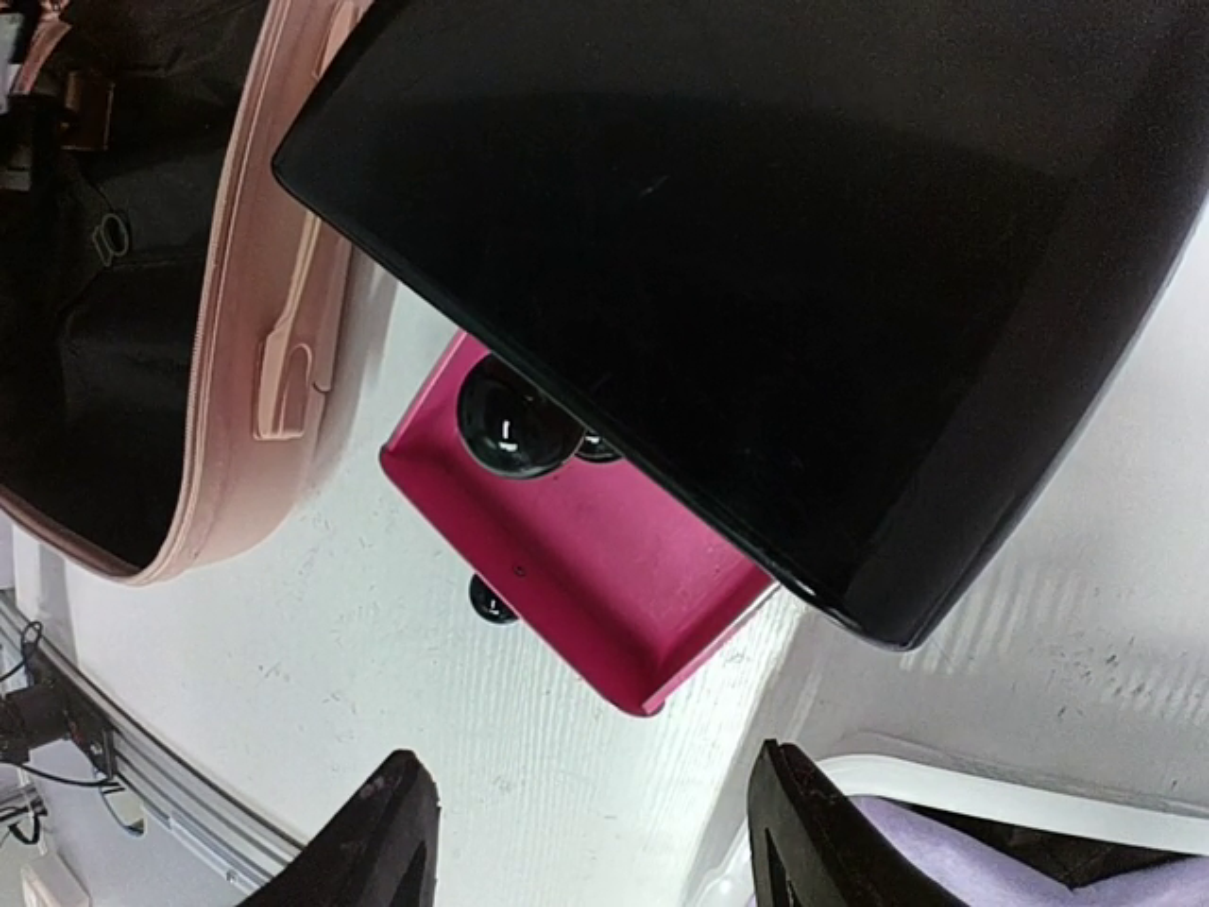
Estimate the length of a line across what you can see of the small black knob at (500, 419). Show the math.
Real span ≈ 2.7 cm
Opposite edges: (461, 387), (556, 465)
Span in pixels = √((556 − 461)² + (465 − 387)²) = 123 px
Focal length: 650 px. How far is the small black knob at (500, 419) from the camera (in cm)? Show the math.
Distance = focal length × real span ÷ span in pixels = 650 × 2.7 ÷ 123 = 14.3 cm
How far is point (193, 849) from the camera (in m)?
0.433
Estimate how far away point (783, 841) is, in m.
0.079
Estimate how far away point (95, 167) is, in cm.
40.2
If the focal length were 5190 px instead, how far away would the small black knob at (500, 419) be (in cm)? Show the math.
Distance = focal length × real span ÷ span in pixels = 5190 × 2.7 ÷ 123 = 113.9 cm
